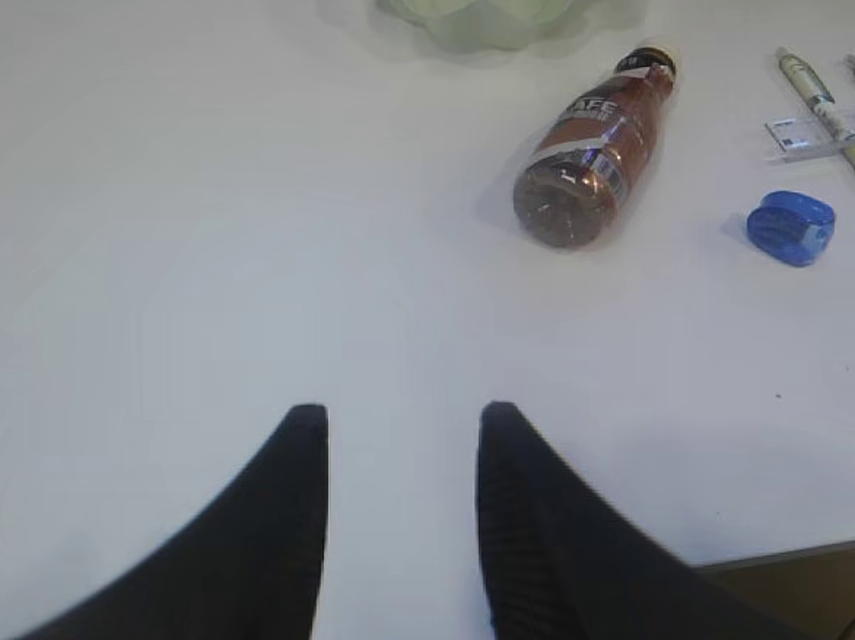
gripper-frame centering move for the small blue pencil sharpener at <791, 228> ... 21 cm right, 5 cm down
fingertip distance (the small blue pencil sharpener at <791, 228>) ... 35 cm
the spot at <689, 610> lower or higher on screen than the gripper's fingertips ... lower
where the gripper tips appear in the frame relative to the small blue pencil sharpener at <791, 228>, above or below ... below
